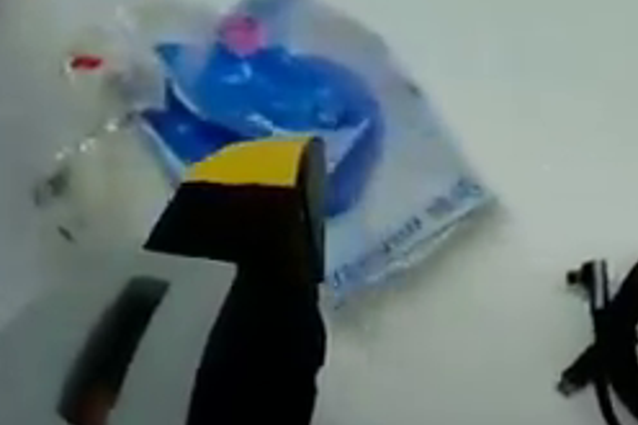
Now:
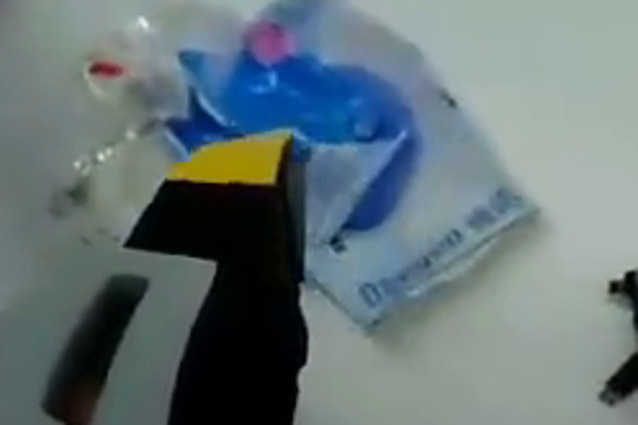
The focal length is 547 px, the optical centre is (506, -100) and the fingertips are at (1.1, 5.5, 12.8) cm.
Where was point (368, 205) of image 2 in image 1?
[331, 192]
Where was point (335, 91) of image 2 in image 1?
[304, 81]
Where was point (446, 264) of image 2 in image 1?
[405, 250]
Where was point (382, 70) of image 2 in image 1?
[348, 61]
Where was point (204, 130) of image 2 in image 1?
[179, 120]
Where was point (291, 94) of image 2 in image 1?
[263, 83]
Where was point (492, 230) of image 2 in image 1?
[450, 218]
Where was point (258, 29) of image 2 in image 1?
[232, 22]
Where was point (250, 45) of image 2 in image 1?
[224, 37]
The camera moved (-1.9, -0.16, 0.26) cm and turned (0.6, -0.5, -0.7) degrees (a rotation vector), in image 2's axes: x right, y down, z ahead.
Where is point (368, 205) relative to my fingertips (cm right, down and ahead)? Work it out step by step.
In image 1: (331, 192)
Lens distortion: too large to triangulate
Depth by eye ≈ 23.3 cm
Right of the camera ≈ -6.8 cm
Down from the camera ≈ 15.0 cm
Offset = (right, down, depth) − fingertips = (-6.8, 15.0, 23.3) − (1.1, 5.5, 12.8) = (-7.9, 9.5, 10.5) cm
If I closed now, would that point be between the fingertips? no
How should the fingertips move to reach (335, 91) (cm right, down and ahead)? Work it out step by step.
In image 1: (304, 81)
Lens distortion: too large to triangulate
Depth by eye ≈ 28.2 cm
Right of the camera ≈ -9.6 cm
Down from the camera ≈ 10.7 cm
Offset = (right, down, depth) − fingertips = (-9.6, 10.7, 28.2) − (1.1, 5.5, 12.8) = (-10.7, 5.2, 15.4) cm
If I closed now, would that point be between the fingertips? no
